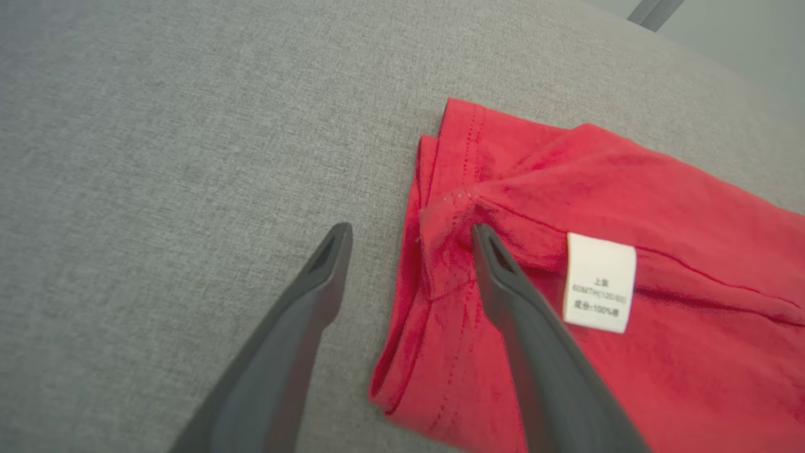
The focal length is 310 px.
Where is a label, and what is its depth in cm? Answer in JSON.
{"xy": [602, 260], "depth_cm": 10.7}
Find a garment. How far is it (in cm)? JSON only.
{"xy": [702, 365], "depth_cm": 11.9}
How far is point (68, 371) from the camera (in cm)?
8.8
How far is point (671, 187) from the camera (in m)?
0.14
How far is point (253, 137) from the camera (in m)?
0.13
